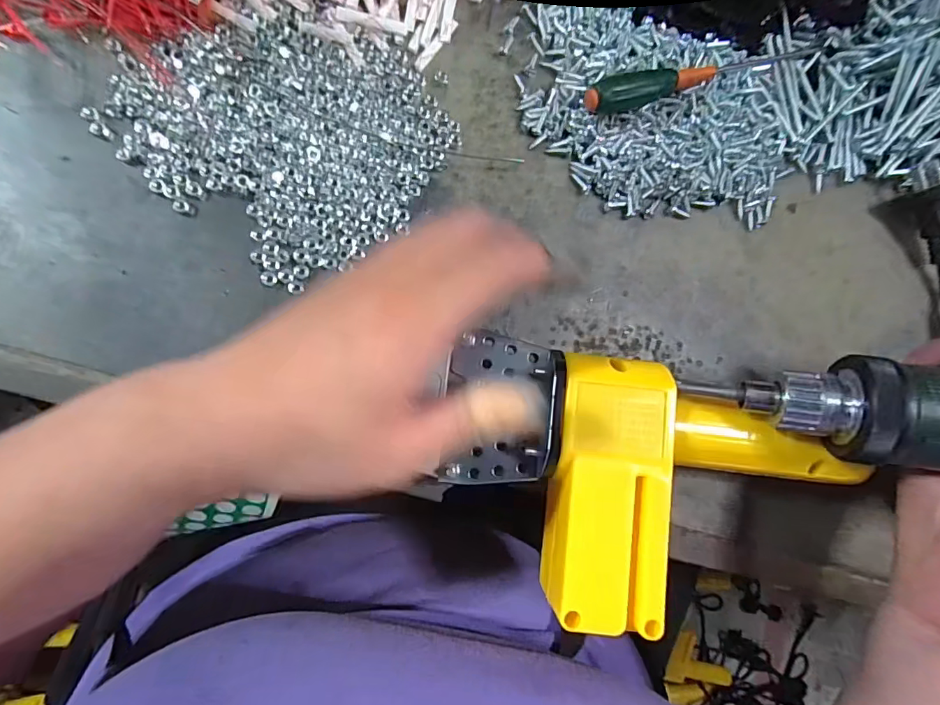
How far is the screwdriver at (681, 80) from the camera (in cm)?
26.7
